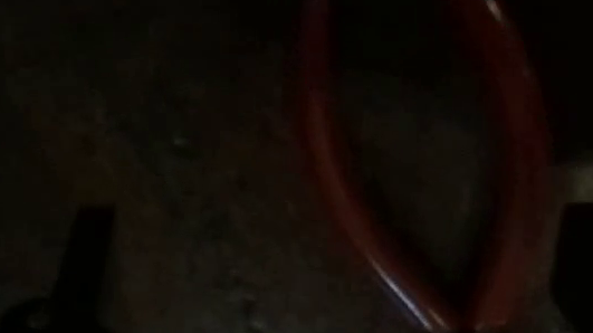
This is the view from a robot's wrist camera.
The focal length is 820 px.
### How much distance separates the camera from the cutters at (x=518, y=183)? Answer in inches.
Roughly 7 inches from the viewpoint.

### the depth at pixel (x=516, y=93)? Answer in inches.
Roughly 6 inches.

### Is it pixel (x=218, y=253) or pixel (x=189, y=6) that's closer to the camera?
I'd say pixel (x=189, y=6).

